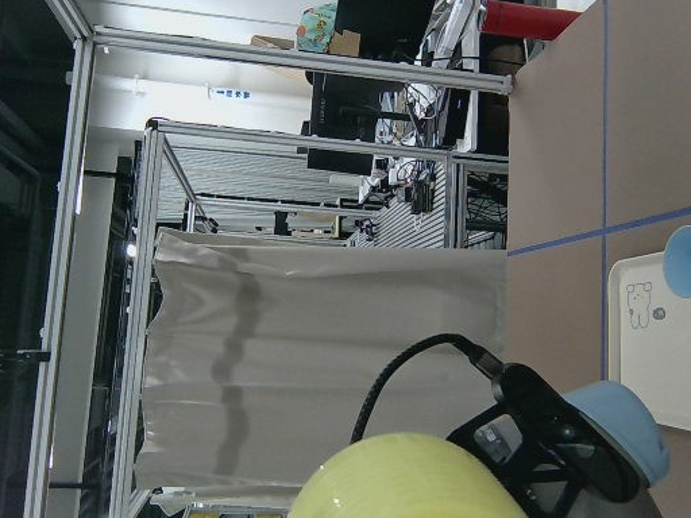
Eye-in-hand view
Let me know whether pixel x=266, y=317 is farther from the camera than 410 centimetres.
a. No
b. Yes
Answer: a
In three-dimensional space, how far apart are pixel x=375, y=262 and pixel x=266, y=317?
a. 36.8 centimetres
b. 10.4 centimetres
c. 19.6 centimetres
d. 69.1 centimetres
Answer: a
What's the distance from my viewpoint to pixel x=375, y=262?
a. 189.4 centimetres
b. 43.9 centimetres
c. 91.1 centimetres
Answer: a
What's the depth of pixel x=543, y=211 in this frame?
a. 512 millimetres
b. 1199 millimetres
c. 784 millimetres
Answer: b
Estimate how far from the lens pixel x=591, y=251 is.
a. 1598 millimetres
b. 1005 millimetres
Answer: b
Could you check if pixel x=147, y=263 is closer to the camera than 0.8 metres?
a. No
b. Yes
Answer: a
